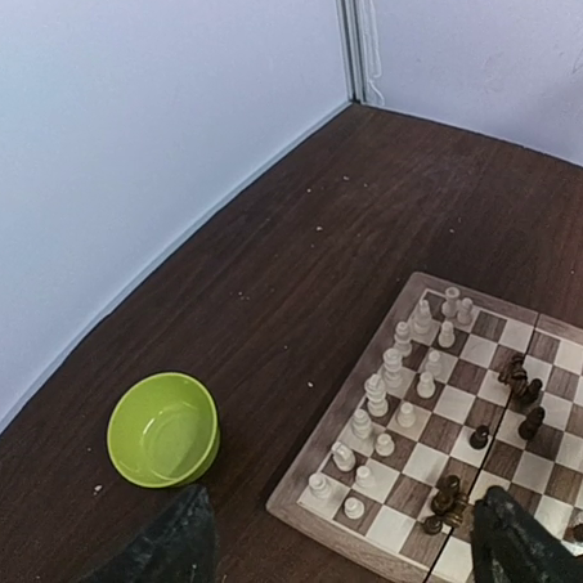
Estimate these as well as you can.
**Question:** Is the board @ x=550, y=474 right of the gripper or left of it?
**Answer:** right

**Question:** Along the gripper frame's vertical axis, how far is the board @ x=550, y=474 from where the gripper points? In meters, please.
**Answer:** down 0.184 m

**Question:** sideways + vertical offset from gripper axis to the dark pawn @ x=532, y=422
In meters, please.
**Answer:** right 0.159 m / down 0.154 m

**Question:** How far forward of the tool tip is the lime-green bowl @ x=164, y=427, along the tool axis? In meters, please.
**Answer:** 0.236 m

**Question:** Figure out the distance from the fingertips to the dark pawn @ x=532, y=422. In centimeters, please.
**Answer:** 29.3 cm

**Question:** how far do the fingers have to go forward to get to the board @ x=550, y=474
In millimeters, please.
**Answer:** 158 mm

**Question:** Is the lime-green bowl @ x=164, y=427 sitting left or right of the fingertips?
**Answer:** left

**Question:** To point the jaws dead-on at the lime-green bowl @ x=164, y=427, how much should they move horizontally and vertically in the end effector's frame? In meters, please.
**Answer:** left 0.179 m / down 0.203 m

